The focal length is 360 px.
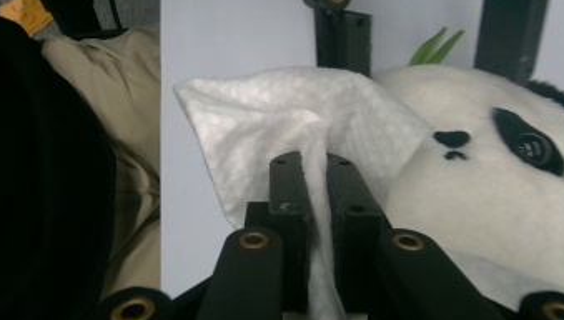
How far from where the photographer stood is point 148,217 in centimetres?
34.2

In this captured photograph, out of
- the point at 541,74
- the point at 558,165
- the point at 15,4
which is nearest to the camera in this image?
the point at 558,165

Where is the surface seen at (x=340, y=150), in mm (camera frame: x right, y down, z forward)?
(17, -3, 109)

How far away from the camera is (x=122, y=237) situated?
316 mm

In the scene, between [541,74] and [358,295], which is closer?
[358,295]

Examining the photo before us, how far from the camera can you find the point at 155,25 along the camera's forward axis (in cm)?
36.1

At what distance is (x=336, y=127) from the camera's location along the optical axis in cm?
10.7

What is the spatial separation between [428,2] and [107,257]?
309 mm

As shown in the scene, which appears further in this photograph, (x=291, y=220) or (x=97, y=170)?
(x=97, y=170)

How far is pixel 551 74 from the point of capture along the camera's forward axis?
22.8cm

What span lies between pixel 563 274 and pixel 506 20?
0.368 ft

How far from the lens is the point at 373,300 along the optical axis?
0.239ft

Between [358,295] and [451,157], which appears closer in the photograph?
[358,295]

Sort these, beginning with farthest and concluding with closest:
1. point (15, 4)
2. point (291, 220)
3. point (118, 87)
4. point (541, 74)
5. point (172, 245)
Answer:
point (15, 4)
point (118, 87)
point (541, 74)
point (172, 245)
point (291, 220)

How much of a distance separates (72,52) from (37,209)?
15.8 centimetres

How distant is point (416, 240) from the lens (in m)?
0.069

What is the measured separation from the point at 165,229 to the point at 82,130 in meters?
0.156

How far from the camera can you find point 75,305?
0.272 meters

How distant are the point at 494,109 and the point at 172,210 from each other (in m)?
0.162

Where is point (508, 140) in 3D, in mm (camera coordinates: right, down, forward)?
(69, -6, 111)

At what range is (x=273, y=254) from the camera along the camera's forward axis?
0.212ft

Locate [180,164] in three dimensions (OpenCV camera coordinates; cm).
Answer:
(-5.9, 0.2, 21.0)
